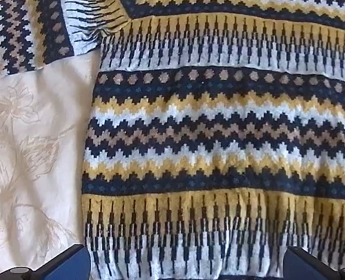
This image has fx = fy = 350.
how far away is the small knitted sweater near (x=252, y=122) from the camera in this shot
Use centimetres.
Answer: The small knitted sweater near (x=252, y=122) sits about 34.5 centimetres away.
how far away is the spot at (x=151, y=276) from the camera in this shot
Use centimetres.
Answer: The spot at (x=151, y=276) sits about 29.9 centimetres away.
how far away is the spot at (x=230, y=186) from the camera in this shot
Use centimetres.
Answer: The spot at (x=230, y=186) sits about 32.8 centimetres away.
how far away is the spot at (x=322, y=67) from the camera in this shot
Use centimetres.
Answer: The spot at (x=322, y=67) sits about 36.4 centimetres away.
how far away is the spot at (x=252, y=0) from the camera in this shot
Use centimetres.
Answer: The spot at (x=252, y=0) sits about 40.8 centimetres away.
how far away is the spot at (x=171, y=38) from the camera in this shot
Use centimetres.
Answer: The spot at (x=171, y=38) sits about 39.0 centimetres away.
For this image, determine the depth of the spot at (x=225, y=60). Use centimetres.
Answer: Estimated at 37.1 centimetres.
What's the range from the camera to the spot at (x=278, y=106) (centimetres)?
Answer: The spot at (x=278, y=106) sits about 34.3 centimetres away.
